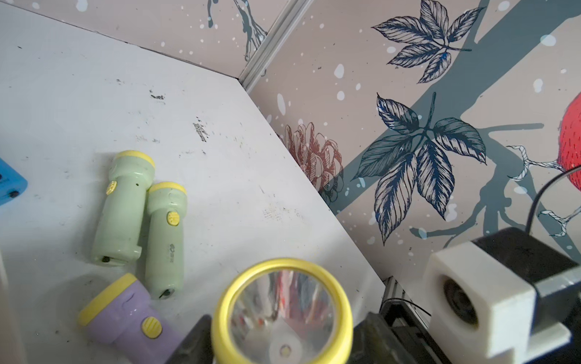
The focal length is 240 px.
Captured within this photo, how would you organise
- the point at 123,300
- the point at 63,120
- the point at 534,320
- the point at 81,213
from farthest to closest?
the point at 63,120 → the point at 81,213 → the point at 123,300 → the point at 534,320

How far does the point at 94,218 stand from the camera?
0.847ft

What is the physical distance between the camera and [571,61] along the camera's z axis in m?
0.466

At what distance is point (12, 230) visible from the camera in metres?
0.208

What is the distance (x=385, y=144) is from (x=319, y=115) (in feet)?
0.673

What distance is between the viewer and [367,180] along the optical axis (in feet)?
2.258

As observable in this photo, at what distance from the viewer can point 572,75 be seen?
468 mm

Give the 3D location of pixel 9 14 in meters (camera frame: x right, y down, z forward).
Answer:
(-0.391, -0.218, 0.335)

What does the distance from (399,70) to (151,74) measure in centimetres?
56.0

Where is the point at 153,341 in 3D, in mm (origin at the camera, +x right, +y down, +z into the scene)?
(-112, 121, 198)

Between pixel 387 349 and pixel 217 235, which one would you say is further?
pixel 217 235

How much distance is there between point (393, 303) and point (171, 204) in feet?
0.803

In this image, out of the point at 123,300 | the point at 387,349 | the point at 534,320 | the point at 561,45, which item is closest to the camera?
the point at 387,349

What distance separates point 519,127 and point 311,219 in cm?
47.0

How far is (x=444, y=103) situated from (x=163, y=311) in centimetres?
65.4

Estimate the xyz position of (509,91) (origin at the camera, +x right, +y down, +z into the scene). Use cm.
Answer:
(45.3, -17.5, 51.6)

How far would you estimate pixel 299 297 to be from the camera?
0.282 ft

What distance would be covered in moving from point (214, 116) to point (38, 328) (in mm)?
438

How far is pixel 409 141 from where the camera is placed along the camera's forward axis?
0.622m

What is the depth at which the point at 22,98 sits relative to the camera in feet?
0.919

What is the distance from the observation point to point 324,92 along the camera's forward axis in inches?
28.14

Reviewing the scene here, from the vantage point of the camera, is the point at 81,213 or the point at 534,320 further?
the point at 81,213

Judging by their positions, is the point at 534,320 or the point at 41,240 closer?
the point at 534,320
